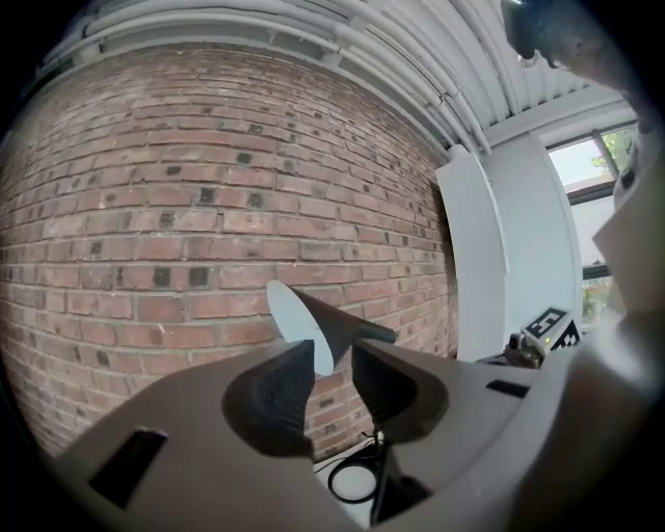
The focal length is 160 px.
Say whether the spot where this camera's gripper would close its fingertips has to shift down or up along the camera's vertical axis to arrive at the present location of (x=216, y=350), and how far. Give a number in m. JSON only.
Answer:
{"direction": "down", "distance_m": 0.119}

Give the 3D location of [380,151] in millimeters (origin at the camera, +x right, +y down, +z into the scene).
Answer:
(220, -528, 611)

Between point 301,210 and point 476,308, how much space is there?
931 millimetres

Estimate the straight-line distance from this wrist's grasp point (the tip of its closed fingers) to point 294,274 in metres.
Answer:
0.27

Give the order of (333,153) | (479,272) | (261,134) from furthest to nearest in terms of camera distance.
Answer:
1. (479,272)
2. (333,153)
3. (261,134)

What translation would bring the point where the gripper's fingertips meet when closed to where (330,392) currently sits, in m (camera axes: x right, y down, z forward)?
(-0.013, 0.295, 0.253)

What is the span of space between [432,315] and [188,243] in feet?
3.01

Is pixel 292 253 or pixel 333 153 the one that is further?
pixel 333 153

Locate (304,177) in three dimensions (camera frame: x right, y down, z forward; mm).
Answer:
(-78, -248, 401)

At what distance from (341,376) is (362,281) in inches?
11.12

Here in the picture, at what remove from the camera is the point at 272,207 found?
0.35 meters

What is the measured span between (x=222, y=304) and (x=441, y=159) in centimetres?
187.1

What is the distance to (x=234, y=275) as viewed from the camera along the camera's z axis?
0.958 ft

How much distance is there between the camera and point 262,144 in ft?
1.13

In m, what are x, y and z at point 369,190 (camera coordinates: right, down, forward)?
(0.131, -0.271, 0.527)

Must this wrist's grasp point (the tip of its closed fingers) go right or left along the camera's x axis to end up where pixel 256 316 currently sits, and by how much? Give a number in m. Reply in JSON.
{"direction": "left", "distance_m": 0.170}

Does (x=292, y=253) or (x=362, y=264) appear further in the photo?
(x=362, y=264)

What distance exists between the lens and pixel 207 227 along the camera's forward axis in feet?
0.89

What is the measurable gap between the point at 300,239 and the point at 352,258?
16.0 centimetres

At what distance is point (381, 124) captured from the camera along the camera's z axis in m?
0.68

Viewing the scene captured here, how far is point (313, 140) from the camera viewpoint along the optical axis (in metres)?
0.43

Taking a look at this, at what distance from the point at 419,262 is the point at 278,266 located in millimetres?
579

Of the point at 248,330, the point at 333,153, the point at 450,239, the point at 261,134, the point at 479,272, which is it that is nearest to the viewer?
the point at 248,330

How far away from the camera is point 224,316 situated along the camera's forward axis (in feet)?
0.89

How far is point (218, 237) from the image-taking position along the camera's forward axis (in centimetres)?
28.2

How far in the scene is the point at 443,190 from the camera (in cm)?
75.6
